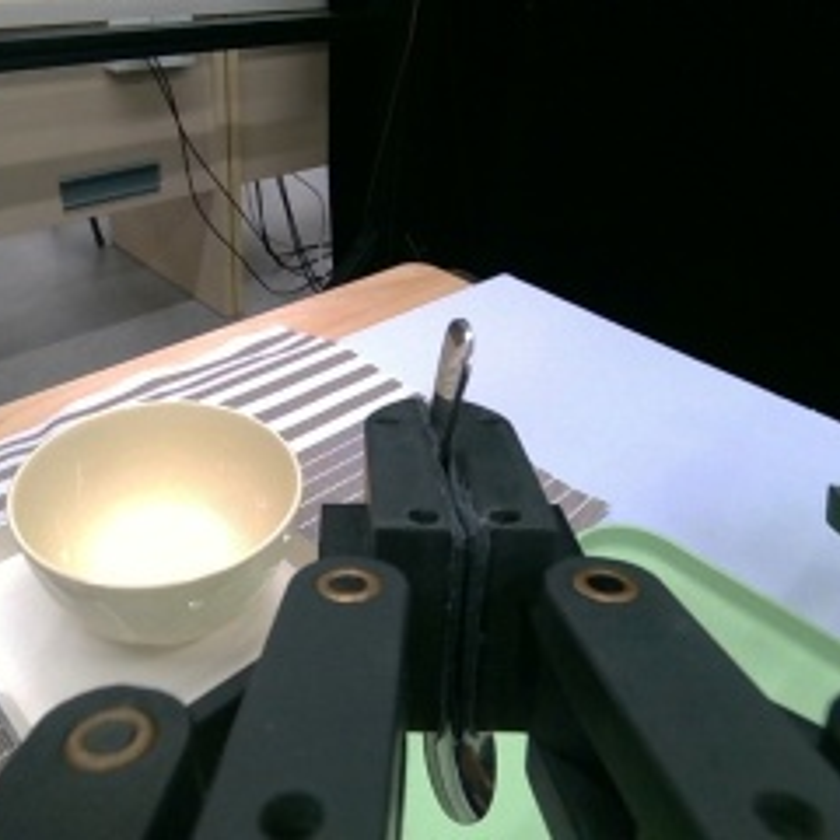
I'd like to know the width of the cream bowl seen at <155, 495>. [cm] My estimate is 11.5 cm.
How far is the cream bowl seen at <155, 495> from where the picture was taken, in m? I'd say 0.373 m.
